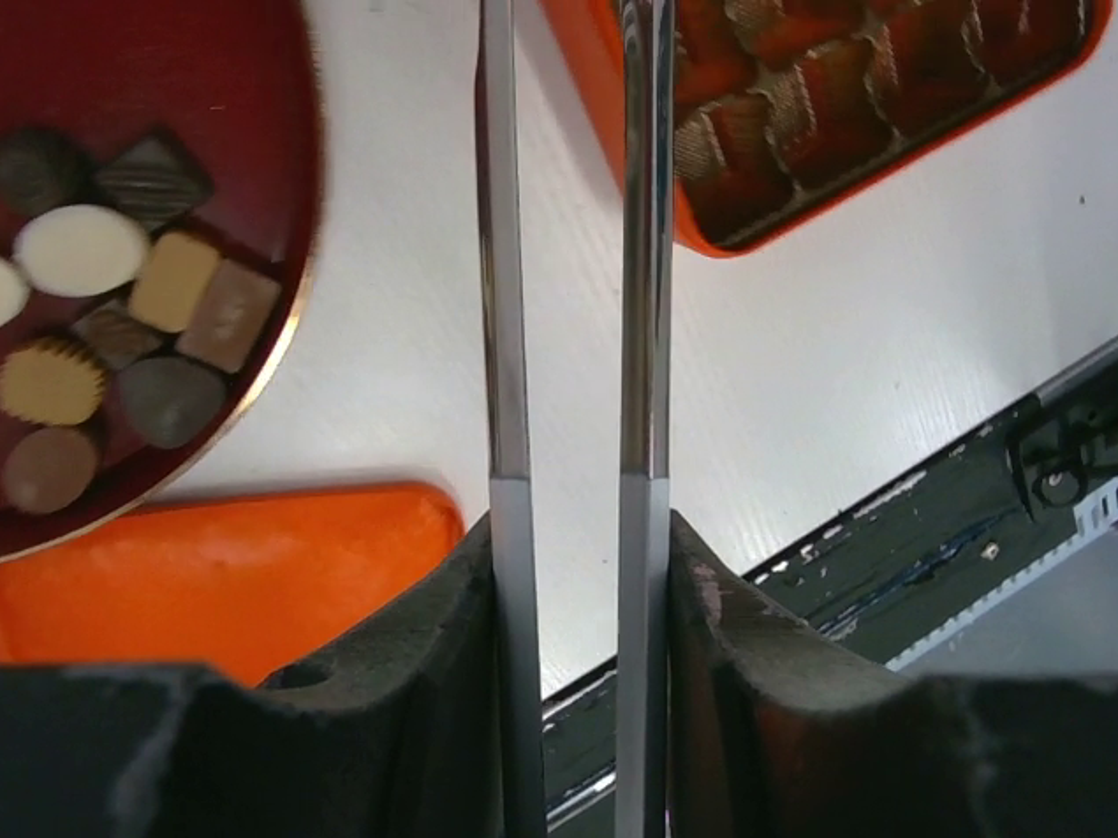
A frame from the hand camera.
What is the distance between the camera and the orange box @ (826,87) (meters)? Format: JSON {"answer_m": 0.27}
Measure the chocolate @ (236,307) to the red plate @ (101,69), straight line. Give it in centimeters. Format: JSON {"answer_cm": 8}
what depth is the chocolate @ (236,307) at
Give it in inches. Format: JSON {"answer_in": 10}
